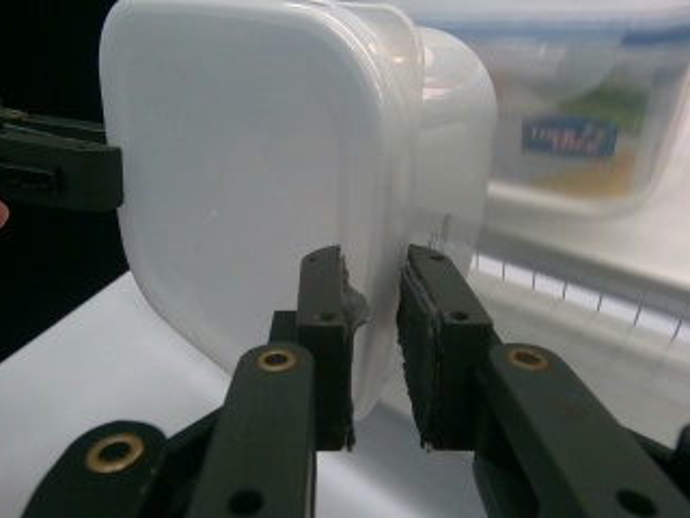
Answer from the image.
Report the depth value at point (566,67). [centimetres]
The camera is 14.3 cm from point (566,67).

Report the depth value at point (643,337). [centimetres]
The camera is 34.2 cm from point (643,337).

Report the depth value at point (387,484). [centimetres]
The camera is 31.5 cm from point (387,484).

